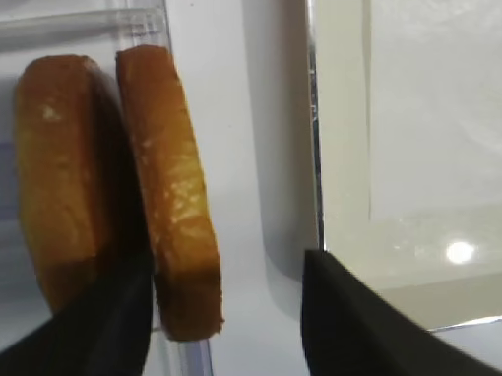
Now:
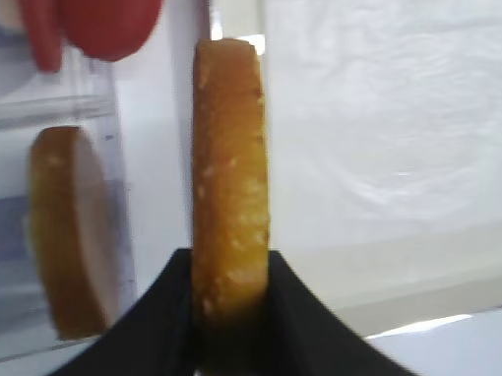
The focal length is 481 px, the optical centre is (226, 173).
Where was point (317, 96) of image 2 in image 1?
[437, 11]
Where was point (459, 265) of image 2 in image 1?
out of view
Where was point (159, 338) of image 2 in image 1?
on the gripper
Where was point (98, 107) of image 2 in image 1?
[142, 23]
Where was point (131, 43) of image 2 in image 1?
out of view
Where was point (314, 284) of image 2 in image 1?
[404, 253]
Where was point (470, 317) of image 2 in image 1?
out of view
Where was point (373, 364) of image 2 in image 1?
on the gripper
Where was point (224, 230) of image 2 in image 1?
moved
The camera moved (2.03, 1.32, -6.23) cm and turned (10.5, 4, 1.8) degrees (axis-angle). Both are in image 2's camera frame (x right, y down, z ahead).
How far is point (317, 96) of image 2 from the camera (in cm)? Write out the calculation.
Same point in image 1: (437, 11)
Lens distortion: small
With the camera's turn undone = (437, 11) rotated by (-10.5, -4, -1.8) degrees = (387, 102)
Parallax in x = 387 - 317 = 70 px
Pixels from centre = 387 - 226 = 161 px
Depth = (focal length × move right - pixels from centre × move ahead) / parallax = (481 × 2.03 - 161 × (-6.23)) / 70 = (976.43 - (-1003.03)) / 70 = 1979.46 / 70 = 28.3 cm
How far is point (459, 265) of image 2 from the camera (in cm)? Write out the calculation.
Same point in image 1: out of view, so can't triangulate
Depth ≈ 32.2 cm
